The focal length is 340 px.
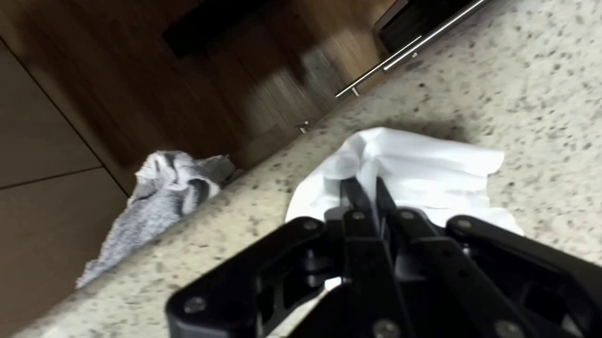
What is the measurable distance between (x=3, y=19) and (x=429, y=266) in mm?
1276

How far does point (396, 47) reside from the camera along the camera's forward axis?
0.959m

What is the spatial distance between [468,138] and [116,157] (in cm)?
103.3

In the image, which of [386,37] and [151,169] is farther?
[386,37]

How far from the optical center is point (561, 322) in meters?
0.096

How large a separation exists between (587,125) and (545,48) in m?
0.047

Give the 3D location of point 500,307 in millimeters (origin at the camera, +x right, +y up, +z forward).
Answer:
(42, -30, 74)

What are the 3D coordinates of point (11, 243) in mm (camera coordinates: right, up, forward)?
(-545, -139, 645)

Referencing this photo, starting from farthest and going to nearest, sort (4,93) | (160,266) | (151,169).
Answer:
(4,93), (151,169), (160,266)

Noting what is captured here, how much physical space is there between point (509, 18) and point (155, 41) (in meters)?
0.986

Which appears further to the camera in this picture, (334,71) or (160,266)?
(334,71)

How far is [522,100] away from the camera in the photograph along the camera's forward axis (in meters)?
0.176

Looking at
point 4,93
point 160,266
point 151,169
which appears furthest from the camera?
point 4,93

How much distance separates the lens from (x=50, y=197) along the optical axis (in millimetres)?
782

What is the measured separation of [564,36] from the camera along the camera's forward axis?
0.572 feet

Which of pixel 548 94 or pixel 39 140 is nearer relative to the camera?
pixel 548 94

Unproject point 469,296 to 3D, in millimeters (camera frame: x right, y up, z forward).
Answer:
(38, -29, 79)

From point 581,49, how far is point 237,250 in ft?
0.664

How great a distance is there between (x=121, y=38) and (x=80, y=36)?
0.109m

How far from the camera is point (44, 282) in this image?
2.159ft

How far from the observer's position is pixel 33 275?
0.647 meters

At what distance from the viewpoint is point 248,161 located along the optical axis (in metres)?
1.022

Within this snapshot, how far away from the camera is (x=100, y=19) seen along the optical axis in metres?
0.949
